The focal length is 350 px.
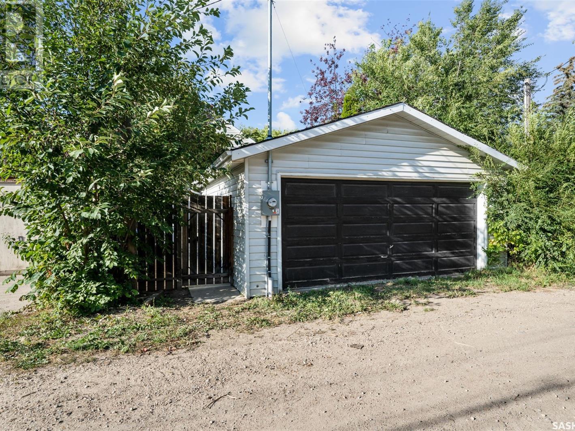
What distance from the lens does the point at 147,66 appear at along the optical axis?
520cm

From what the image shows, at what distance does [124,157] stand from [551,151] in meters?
7.96

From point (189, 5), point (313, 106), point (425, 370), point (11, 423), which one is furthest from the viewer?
point (313, 106)

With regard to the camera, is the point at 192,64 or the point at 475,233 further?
the point at 475,233

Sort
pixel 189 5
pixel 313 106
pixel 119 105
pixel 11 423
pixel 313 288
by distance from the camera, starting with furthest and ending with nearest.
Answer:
pixel 313 106, pixel 313 288, pixel 189 5, pixel 119 105, pixel 11 423

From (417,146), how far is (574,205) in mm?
3236

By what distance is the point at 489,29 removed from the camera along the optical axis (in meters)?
17.3

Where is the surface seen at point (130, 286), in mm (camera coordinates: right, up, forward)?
(-2384, -1083, 5269)

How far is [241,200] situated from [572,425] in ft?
16.5

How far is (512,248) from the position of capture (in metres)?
7.61

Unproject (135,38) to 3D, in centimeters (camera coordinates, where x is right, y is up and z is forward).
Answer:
(-210, 245, 480)

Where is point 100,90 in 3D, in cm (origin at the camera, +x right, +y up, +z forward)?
(-238, 158, 442)

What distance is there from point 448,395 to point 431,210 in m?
5.06

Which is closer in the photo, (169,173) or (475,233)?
(169,173)

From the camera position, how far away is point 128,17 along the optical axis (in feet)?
18.2

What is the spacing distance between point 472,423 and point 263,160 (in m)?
4.62

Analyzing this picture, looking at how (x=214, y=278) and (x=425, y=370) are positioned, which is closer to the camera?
(x=425, y=370)

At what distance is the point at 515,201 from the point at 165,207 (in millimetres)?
6985

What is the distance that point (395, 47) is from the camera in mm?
18664

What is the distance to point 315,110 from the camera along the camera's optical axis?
67.9 ft

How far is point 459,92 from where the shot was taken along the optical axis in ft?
50.0

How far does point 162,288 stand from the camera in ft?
20.7

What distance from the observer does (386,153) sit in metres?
6.75
